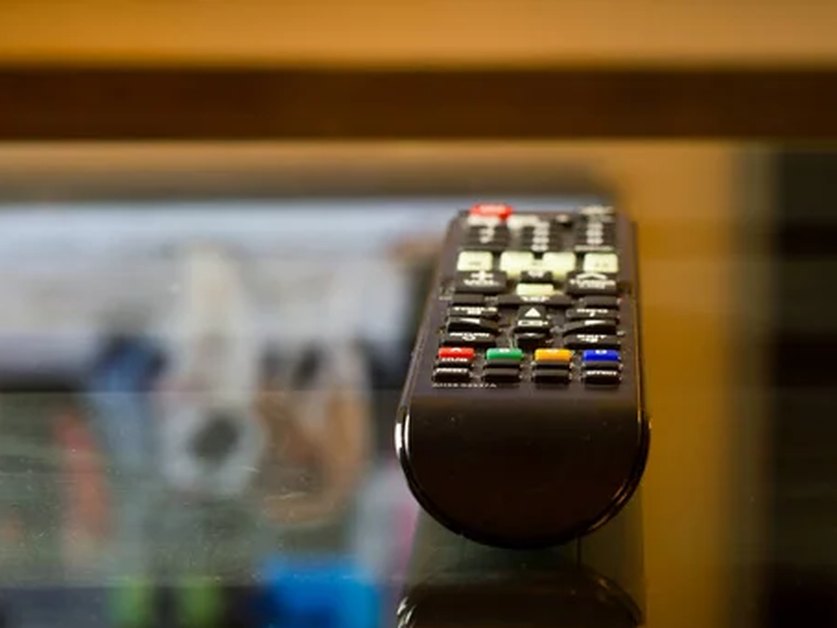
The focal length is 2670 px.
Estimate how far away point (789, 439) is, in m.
0.649
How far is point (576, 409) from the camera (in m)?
0.567
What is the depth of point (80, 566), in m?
0.563
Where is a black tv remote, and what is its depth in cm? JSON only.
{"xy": [528, 376], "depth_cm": 58.9}
